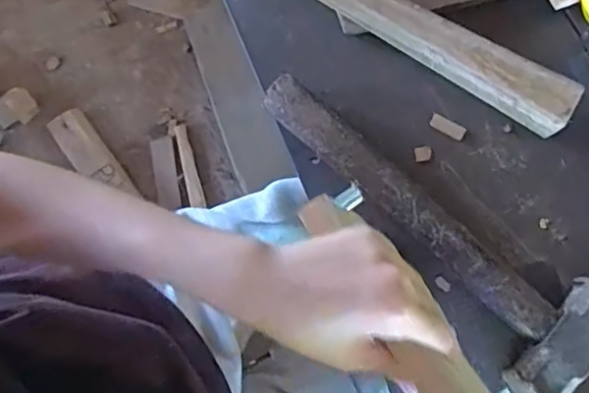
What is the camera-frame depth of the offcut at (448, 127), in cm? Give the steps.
Opposite edges: (431, 118), (464, 136)
Physical size across the line of sight ≈ 3.6 cm
Size in pixels = sqrt((464 - 431)^2 + (136 - 118)^2) = 38 px
Focal length ≈ 580 px
Distance = focal length * physical size / size in pixels = 580 * 3.6 / 38 = 54.9 cm
